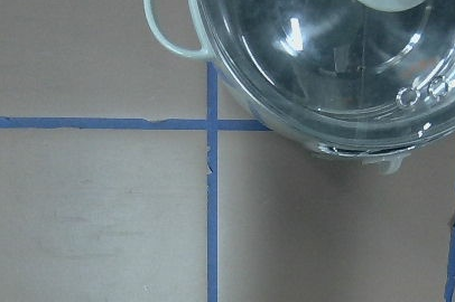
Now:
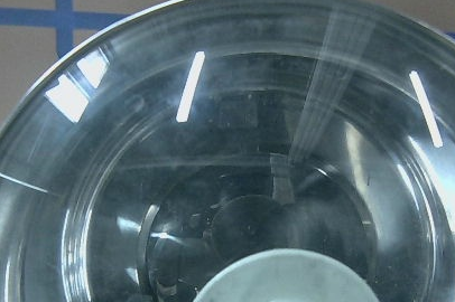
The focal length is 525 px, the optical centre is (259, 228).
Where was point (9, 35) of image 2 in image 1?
out of view
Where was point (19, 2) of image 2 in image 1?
out of view
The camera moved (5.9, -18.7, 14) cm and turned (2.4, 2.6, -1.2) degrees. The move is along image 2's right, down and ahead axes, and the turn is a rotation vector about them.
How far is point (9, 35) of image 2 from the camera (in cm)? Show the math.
In image 1: out of view, so can't triangulate
Estimated depth ≈ 30.0 cm
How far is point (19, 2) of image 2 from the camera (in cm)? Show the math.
In image 1: out of view, so can't triangulate
Estimated depth ≈ 29.7 cm
